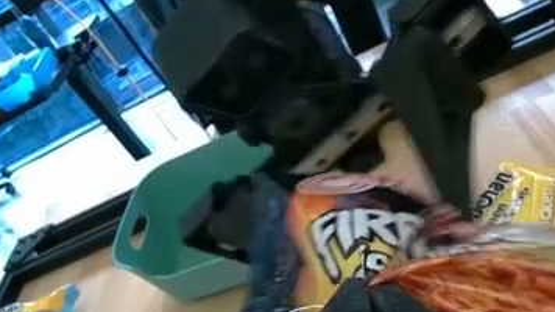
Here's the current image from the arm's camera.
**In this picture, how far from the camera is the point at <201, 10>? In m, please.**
0.216

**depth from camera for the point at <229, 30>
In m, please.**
0.207

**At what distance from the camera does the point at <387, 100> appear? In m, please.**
0.208

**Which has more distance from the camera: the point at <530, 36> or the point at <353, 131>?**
point at <530, 36>

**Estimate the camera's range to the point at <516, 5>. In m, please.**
0.537

